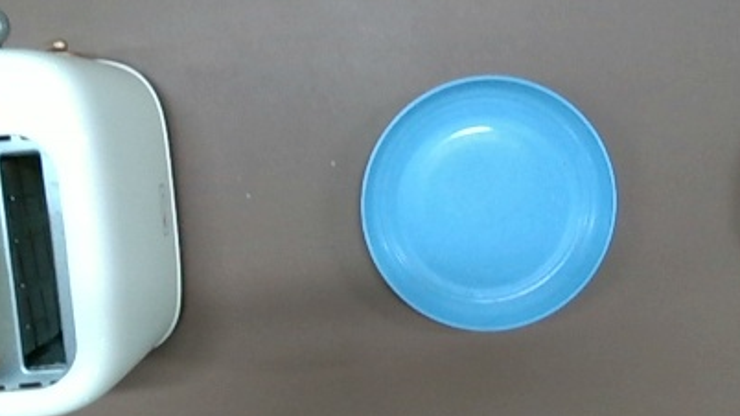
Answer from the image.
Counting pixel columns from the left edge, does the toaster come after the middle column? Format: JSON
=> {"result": "no"}
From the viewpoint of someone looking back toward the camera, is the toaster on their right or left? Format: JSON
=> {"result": "right"}
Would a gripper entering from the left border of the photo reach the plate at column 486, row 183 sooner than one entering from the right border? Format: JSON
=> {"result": "no"}
